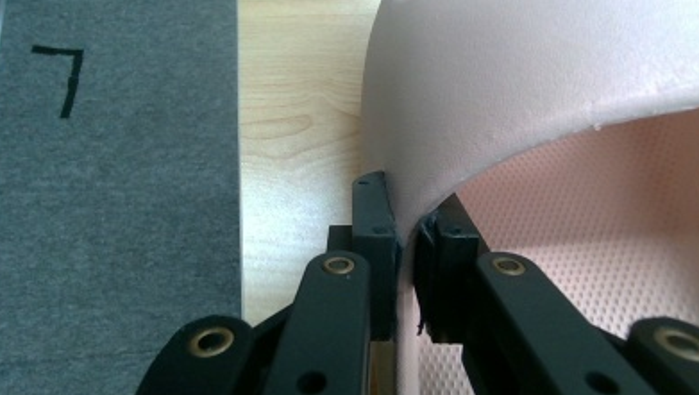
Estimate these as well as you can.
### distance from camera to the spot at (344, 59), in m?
0.178 meters.

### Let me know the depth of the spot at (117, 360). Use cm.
73.7 centimeters.

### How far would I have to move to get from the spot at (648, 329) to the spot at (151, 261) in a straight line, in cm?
86.3 centimeters.

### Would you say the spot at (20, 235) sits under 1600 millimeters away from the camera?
Yes.

